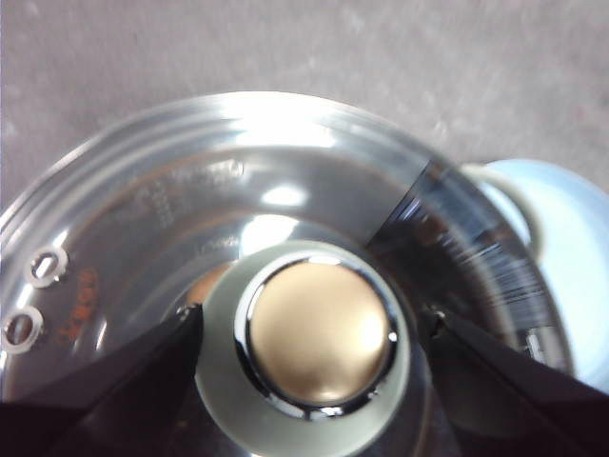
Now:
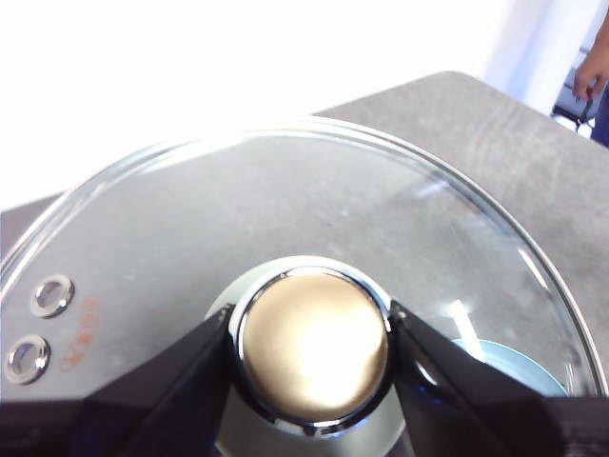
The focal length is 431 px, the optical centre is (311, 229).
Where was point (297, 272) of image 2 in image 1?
moved
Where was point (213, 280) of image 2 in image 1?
[164, 24]
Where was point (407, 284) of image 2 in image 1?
[449, 71]
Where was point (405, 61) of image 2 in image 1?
out of view
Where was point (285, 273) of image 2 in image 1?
moved
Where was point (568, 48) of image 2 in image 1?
out of view
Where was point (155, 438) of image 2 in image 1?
on the gripper
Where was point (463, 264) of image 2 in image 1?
[529, 55]
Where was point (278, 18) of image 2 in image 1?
out of view
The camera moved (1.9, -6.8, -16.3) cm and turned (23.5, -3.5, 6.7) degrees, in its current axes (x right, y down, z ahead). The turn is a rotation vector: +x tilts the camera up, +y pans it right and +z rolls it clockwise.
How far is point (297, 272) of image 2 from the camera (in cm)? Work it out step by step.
In image 1: it moved, so can't triangulate
Estimated depth ≈ 11.5 cm
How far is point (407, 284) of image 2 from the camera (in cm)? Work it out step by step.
In image 1: (449, 71)
Lens distortion: small
Corrected for the turn = (449, 71) rotated by (-23.5, 3.5, -6.7) degrees = (460, 237)
Parallax in x = 460 - 407 = 53 px
Pixels from centre = 460 - 311 = 149 px
Depth = (focal length × move right - pixels from centre × move ahead) / parallax = (431 × 1.9 - 149 × (-16.3)) / 53 = (818.9 - (-2428.7)) / 53 = 3247.6 / 53 = 61.3 cm
